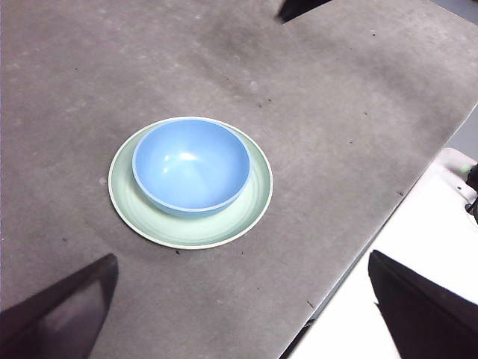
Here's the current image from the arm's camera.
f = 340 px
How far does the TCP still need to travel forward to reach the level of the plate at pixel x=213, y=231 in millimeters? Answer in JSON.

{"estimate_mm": 252}

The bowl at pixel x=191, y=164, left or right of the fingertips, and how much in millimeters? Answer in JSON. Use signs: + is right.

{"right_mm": -73}

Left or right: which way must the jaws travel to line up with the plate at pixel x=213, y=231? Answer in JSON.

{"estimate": "left"}

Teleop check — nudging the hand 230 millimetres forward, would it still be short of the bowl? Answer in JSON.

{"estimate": true}

